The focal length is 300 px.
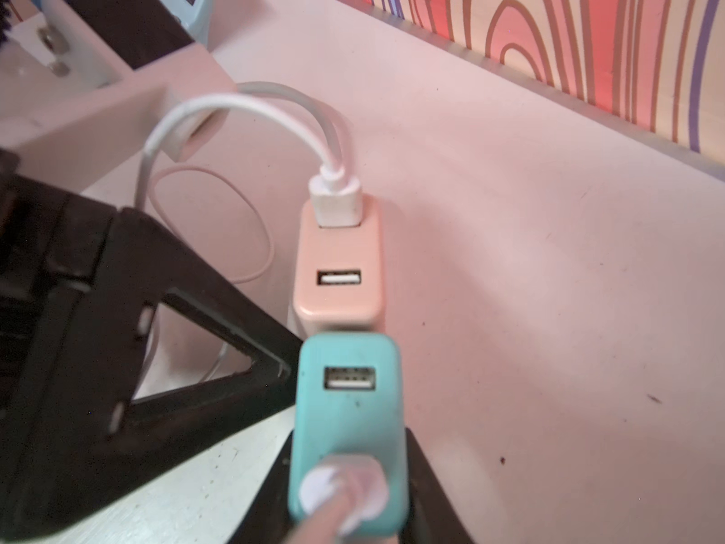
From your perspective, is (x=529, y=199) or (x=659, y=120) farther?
(x=659, y=120)

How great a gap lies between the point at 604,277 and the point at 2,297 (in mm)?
217

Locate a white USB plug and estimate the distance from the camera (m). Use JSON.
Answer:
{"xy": [335, 203], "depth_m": 0.089}

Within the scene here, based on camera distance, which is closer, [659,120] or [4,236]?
[4,236]

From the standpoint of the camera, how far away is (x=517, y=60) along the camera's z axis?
0.247 metres

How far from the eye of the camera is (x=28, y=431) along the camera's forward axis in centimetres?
6.0

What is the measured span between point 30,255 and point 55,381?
0.027 m

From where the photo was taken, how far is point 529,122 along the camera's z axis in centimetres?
20.3

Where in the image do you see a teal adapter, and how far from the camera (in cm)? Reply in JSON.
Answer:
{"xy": [350, 414], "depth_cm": 7.2}

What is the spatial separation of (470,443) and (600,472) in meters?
0.048

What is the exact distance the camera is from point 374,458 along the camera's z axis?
0.220 ft

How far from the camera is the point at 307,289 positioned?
85 mm

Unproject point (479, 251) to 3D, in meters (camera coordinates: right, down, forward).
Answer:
(0.062, -0.010, 0.165)

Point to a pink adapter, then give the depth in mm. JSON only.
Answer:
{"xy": [338, 263], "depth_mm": 87}

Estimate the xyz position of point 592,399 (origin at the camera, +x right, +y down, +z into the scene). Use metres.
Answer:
(0.097, 0.050, 0.131)

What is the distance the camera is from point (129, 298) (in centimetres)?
7.5

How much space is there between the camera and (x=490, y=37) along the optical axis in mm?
251

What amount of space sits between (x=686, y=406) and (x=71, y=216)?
0.219m

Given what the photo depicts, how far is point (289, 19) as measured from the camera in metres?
0.285

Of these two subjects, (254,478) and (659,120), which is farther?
(659,120)
